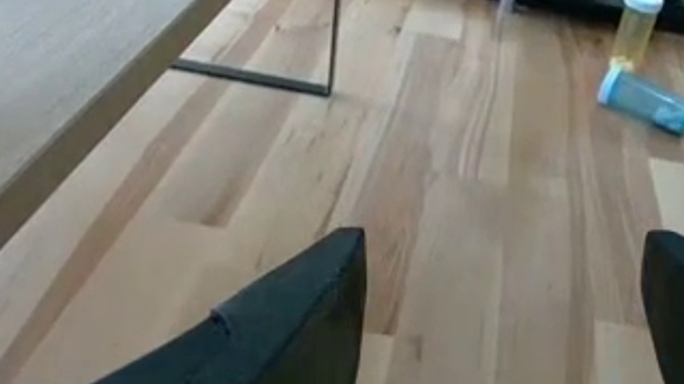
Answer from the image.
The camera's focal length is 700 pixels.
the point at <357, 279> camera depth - 95 mm.
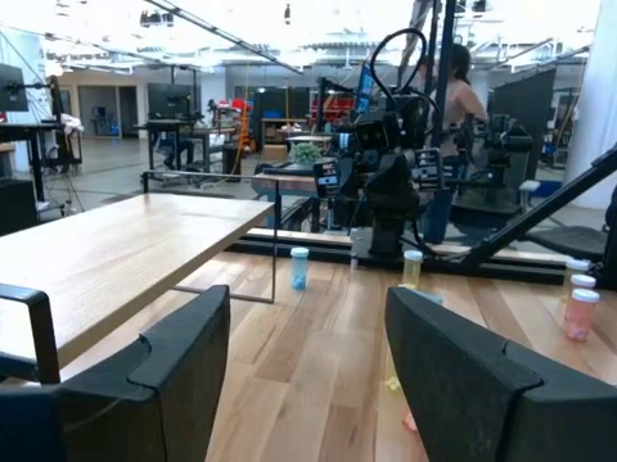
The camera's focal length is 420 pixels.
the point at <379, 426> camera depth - 365 mm.
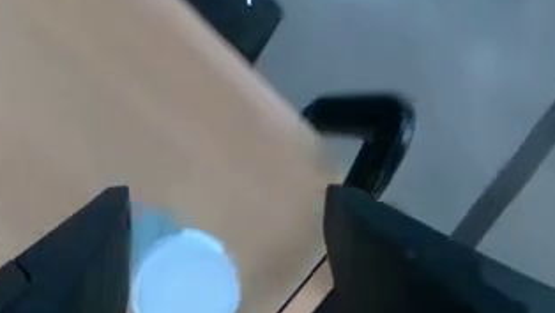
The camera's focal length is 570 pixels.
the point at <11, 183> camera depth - 178 mm.
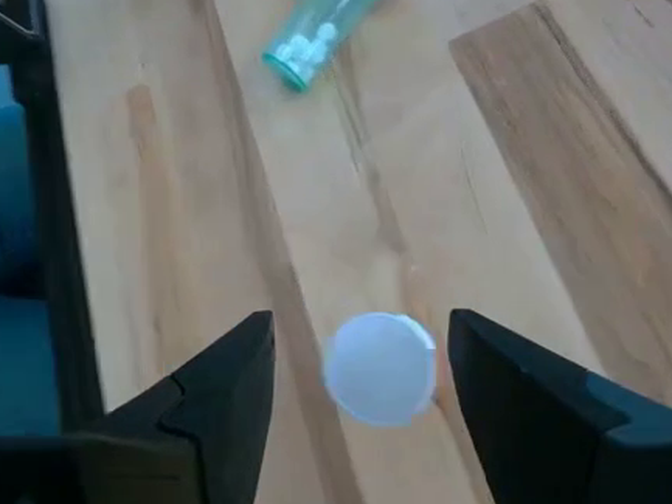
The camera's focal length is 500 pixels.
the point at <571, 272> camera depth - 168 mm.
